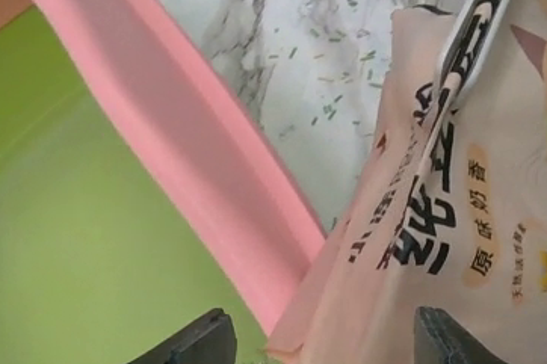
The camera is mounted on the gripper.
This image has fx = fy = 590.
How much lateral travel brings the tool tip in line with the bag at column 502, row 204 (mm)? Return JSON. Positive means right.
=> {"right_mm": 59}
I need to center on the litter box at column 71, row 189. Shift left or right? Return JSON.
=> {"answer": "left"}
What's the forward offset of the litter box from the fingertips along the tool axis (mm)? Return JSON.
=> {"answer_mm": 220}
